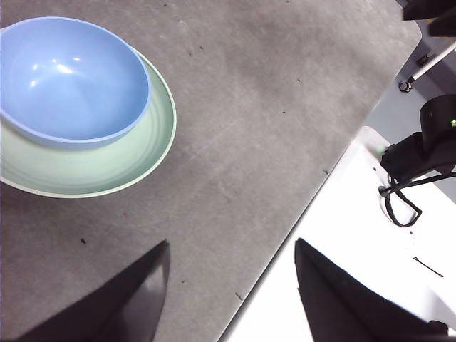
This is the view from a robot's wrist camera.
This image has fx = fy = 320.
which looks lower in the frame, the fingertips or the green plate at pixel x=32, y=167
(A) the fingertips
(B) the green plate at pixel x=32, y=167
A
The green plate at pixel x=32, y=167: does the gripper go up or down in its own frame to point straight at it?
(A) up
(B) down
B
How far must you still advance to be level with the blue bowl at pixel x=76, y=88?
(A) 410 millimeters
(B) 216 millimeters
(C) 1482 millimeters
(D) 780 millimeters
B
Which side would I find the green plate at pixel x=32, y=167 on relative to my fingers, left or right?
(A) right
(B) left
B
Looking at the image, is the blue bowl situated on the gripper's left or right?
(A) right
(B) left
B
